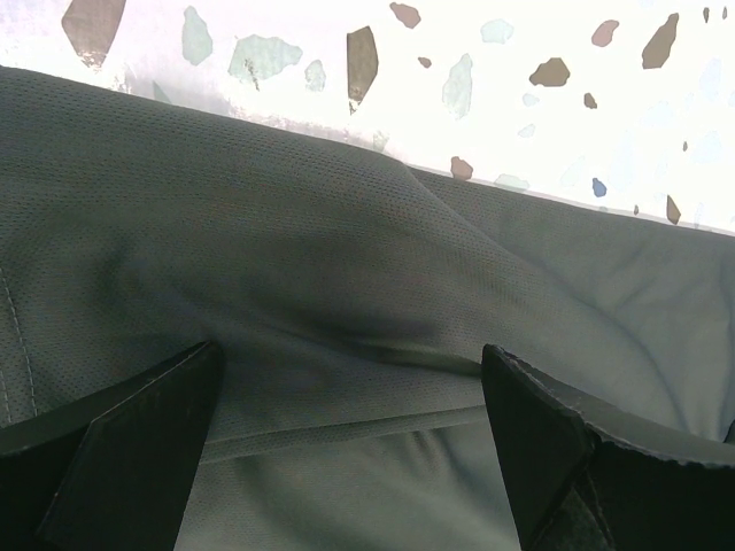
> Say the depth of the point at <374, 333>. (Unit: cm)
16.2 cm
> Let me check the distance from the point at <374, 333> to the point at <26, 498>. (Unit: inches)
4.4 in
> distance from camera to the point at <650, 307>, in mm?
229 mm
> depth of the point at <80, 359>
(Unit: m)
0.129 m
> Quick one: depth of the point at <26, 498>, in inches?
2.5 in
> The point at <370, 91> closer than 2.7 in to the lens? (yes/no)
No
